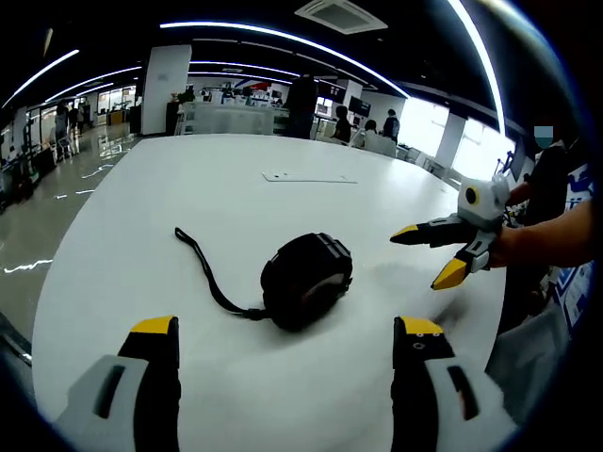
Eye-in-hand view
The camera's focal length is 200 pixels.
Q1. camera to the tape measure at pixel (308, 280) distance pls
A1. 149 millimetres

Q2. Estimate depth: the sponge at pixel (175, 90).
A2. I can't tell, because I don't see any sponge.

Q3. Estimate how far from the lens the point at (247, 76) is.
A3. 4918 millimetres

Q4. Is the point at (194, 283) less than 87 millimetres away from where the picture was taken?
A4. no

